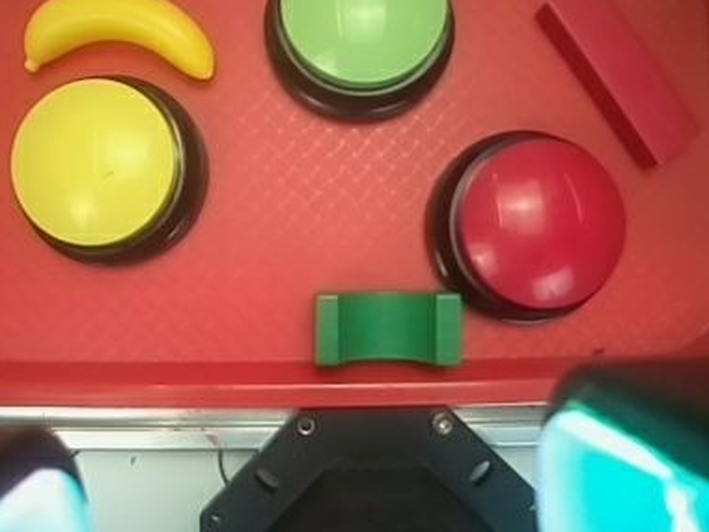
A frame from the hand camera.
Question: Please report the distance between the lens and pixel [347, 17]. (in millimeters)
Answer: 256

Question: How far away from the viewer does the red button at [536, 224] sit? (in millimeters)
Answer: 255

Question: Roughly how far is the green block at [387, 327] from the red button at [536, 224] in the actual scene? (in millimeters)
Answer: 78

